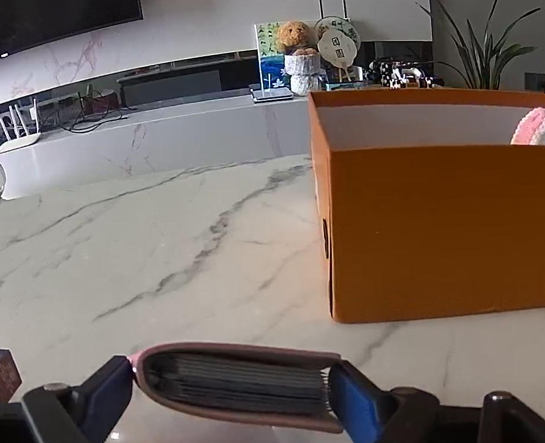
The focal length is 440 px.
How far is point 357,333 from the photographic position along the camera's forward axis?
10.76 inches

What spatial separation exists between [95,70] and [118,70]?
0.321 feet

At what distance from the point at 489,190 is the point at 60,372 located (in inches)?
11.67

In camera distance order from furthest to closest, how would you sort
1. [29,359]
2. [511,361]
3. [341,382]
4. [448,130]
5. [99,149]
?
[99,149]
[448,130]
[29,359]
[511,361]
[341,382]

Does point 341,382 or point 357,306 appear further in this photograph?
point 357,306

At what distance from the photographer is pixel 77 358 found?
269mm

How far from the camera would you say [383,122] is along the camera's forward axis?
0.430 m

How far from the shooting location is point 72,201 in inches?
21.96

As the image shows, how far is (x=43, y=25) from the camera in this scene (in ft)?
4.747

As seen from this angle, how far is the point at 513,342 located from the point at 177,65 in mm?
1740

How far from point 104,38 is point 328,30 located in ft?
2.987

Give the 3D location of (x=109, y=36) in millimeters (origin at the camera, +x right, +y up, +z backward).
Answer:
(-650, 780, -1616)

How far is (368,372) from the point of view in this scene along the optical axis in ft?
0.790

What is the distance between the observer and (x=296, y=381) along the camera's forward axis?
0.129 meters

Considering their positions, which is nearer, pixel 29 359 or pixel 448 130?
pixel 29 359

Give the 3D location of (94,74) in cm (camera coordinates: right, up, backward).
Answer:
(-73.6, 63.9, -167.7)

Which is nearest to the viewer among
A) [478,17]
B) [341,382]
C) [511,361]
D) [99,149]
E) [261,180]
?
[341,382]

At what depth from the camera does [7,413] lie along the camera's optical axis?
7.5 cm

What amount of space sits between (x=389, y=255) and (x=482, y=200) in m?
0.066

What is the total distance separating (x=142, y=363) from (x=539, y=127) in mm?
316

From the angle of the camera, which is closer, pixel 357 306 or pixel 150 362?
pixel 150 362

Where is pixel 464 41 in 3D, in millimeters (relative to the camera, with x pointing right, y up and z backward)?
(811, 761, -1609)

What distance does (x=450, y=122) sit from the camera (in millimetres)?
426
